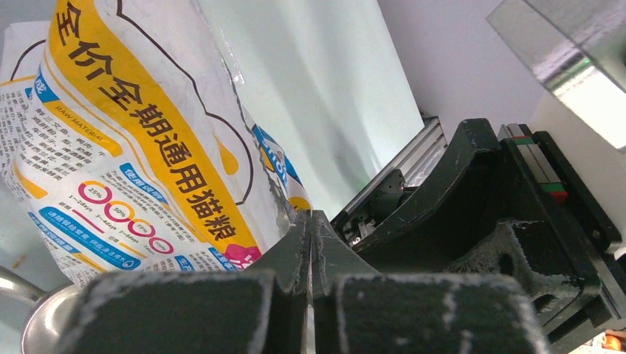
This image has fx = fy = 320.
### Camera-to-grey metal scoop at (51, 304) range?
about 0.272 m

### Horizontal alignment with the grey metal scoop at (51, 304) requires moving which way, left or right?
left

